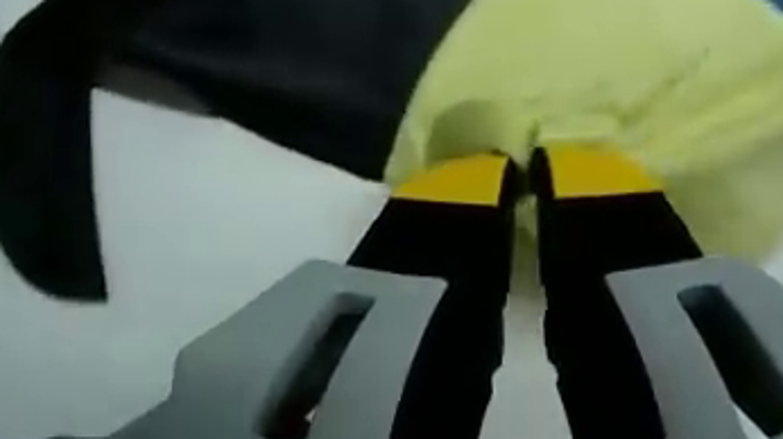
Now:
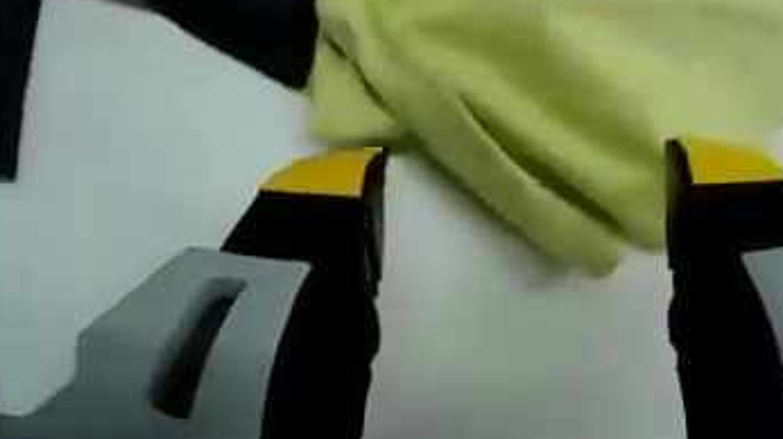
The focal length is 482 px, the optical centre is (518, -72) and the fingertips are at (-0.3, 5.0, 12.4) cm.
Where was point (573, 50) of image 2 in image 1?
[585, 133]
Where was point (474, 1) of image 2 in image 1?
[499, 92]
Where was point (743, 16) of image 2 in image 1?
[731, 82]
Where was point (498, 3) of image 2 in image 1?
[520, 92]
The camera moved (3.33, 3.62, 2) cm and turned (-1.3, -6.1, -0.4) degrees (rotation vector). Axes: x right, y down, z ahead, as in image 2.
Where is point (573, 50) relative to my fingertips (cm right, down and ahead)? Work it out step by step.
Match in image 1: (585, 133)
Lens distortion: too large to triangulate
Depth by eye ≈ 14.3 cm
Right of the camera = (x − centre x) × depth ÷ focal length = (573 − 518) × 14.3 ÷ 482 = 1.6 cm
Down from the camera = (y − centre y) × depth ÷ focal length = (50 − (-72)) × 14.3 ÷ 482 = 3.6 cm
From the fingertips = (right, down, depth) − fingertips = (1.6, 3.6, 14.3) − (-0.3, 5.0, 12.4) = (1.9, -1.4, 1.9) cm
Between the fingers? no
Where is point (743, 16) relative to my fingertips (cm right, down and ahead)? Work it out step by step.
Match in image 1: (731, 82)
Lens distortion: too large to triangulate
Depth by eye ≈ 18.8 cm
Right of the camera ≈ 9.6 cm
Down from the camera ≈ 3.8 cm
From the fingertips = (right, down, depth) − fingertips = (9.6, 3.8, 18.8) − (-0.3, 5.0, 12.4) = (9.9, -1.2, 6.4) cm
Between the fingers? no
